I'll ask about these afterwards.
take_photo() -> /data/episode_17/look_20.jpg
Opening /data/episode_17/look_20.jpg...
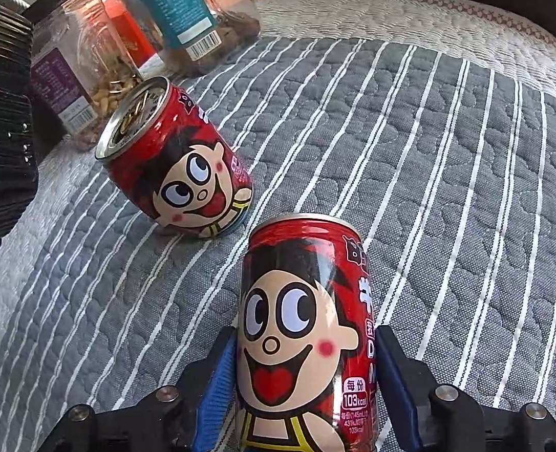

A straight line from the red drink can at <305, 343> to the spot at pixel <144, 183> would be 9 cm long.
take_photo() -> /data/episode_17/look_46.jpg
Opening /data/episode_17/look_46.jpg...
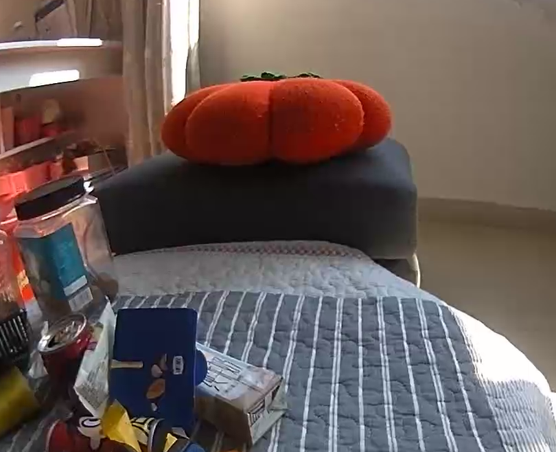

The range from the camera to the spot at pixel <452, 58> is 137 cm.
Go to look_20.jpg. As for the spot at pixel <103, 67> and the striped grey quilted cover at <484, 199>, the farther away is the spot at pixel <103, 67>.
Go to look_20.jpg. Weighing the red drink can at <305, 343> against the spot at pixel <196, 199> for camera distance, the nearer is the red drink can at <305, 343>.
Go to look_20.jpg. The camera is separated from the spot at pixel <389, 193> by 16 cm.
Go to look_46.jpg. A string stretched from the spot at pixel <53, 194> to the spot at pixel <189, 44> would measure 111 cm.
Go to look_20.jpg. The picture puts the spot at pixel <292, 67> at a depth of 23 cm.
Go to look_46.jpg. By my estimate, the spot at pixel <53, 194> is 42 cm from the camera.
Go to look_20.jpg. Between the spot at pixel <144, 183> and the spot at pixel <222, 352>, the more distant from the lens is the spot at pixel <144, 183>.
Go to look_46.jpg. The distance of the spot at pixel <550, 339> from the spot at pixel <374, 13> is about 124 cm.
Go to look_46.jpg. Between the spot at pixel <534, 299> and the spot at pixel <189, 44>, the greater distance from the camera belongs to the spot at pixel <189, 44>.
